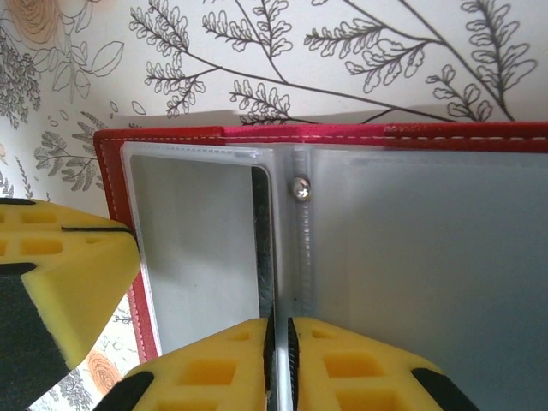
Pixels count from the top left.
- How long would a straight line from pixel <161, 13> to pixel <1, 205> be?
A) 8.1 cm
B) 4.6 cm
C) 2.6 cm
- A
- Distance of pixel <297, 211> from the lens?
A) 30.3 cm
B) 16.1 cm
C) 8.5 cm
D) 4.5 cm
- C
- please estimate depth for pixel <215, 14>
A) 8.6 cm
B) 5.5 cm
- A
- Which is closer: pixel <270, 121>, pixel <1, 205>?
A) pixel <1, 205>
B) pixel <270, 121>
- B
